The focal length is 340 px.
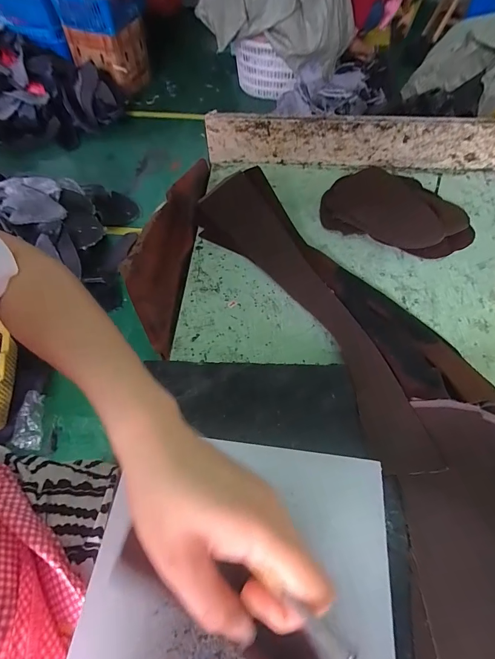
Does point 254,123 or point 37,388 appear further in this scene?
point 37,388

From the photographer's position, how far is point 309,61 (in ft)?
6.44

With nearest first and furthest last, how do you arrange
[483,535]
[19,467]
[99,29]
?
[483,535]
[19,467]
[99,29]

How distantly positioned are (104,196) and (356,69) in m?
1.64

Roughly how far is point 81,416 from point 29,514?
0.81 meters

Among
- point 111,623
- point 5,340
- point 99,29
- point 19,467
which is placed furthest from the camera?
point 99,29

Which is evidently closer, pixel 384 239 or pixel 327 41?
pixel 384 239

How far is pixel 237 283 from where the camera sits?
42.8 cm

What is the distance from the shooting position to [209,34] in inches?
83.01

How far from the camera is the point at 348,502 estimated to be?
9.66 inches

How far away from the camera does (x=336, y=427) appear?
1.001 ft

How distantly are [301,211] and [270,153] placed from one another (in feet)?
0.42

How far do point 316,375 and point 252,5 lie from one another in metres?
2.20

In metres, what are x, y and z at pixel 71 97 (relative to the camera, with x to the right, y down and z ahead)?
(-1.042, -1.374, 2.003)

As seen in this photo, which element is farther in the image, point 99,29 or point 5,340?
point 99,29

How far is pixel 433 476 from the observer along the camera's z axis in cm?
27.4

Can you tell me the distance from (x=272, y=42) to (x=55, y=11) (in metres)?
1.17

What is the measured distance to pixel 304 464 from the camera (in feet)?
0.86

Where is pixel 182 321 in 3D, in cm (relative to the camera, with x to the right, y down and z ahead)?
(-7.7, -0.9, 40.0)

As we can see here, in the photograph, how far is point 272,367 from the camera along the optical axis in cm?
34.4

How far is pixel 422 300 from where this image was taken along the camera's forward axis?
0.41 meters

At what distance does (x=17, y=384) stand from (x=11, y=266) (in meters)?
1.03

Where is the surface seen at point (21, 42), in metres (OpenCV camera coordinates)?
(-1.325, -1.683, 1.988)
